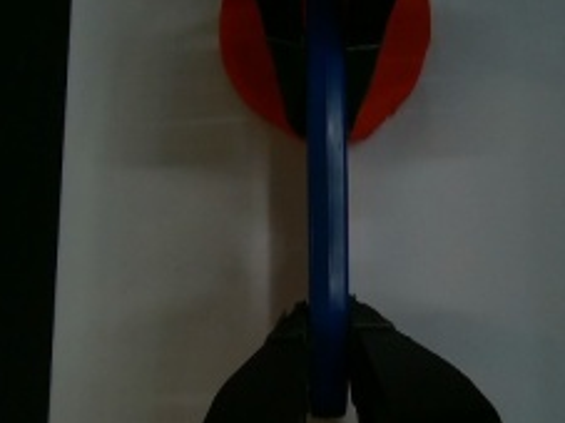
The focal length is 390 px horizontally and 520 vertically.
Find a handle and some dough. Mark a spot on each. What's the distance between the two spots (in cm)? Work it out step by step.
Handle: pixel (327, 180), depth ≈ 12.4 cm
Dough: pixel (401, 46), depth ≈ 16.8 cm
Gap in the image plane ≈ 6.2 cm
Depth gap = 16.8 − 12.4 = 4.4 cm
Straight-line distance = √(gap in the image plane² + depth gap²) = √(6.2² + 4.4²) = 7.6 cm
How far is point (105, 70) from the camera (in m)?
0.185
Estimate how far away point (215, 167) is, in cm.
17.6
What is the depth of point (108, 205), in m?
0.176
